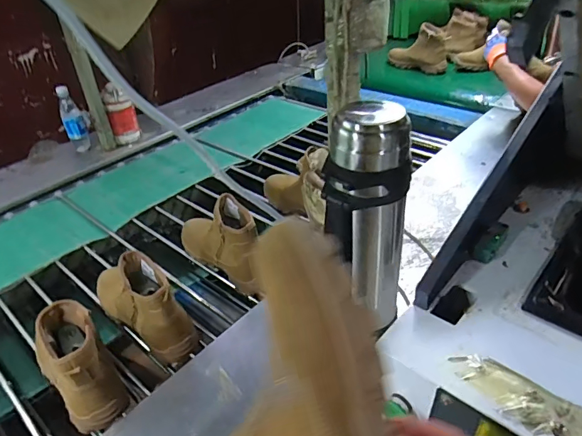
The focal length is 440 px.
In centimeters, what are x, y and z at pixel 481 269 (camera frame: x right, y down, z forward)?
(29.4, 8.0, 67.9)

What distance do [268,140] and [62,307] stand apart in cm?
94.4

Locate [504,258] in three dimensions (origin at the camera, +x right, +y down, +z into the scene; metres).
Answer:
(0.335, 0.063, 0.689)

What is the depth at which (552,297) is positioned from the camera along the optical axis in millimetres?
605

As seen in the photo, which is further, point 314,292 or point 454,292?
point 454,292

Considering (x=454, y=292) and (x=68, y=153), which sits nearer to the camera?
(x=454, y=292)

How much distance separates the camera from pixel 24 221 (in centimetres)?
118.7

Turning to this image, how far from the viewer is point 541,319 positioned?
58.3 centimetres

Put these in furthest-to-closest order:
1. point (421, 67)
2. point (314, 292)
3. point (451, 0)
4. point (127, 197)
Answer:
point (451, 0)
point (421, 67)
point (127, 197)
point (314, 292)

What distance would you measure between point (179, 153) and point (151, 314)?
2.648 feet

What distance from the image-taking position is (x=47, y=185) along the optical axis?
1302mm

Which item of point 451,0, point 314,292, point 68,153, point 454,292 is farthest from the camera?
point 451,0

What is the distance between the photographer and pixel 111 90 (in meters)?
1.357

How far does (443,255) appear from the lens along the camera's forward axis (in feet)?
2.070

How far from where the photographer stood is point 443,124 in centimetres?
149.7

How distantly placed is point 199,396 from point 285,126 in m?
1.037

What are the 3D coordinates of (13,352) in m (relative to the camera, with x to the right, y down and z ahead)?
(-0.780, 0.380, 1.234)

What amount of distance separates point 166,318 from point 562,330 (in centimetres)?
57.1

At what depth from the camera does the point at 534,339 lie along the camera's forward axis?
0.557m

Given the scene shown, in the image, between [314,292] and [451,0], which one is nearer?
[314,292]

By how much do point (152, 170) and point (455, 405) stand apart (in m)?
1.110

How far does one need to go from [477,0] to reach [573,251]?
1.751m

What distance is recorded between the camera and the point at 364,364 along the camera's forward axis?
0.282m
